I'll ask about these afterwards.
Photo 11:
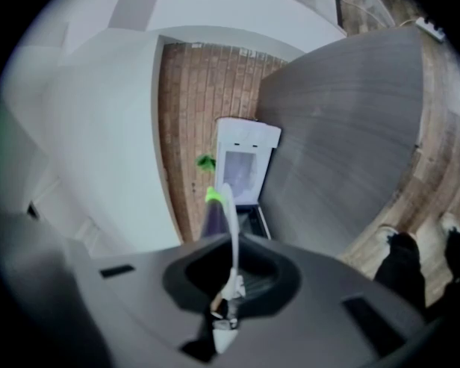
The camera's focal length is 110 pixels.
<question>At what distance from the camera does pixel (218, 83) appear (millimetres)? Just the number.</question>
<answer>572</answer>
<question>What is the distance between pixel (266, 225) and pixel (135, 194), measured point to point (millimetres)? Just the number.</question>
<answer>1022</answer>
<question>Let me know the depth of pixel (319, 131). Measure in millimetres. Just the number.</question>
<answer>233</answer>
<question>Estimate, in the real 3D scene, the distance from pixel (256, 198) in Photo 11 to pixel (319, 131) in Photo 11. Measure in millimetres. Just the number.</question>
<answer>459</answer>
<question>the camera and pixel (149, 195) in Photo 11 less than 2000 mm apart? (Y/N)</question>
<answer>Y</answer>
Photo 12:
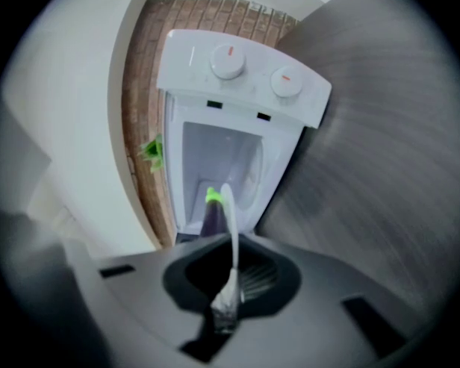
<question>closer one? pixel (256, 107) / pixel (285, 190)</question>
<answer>pixel (256, 107)</answer>
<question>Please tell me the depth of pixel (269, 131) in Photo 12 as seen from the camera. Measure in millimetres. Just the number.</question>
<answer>173</answer>
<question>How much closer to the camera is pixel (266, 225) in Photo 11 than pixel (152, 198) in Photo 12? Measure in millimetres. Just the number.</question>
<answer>196</answer>
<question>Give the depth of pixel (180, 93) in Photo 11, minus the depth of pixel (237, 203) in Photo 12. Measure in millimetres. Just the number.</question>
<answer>149</answer>
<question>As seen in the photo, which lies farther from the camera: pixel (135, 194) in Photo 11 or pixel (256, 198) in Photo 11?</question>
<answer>pixel (135, 194) in Photo 11</answer>
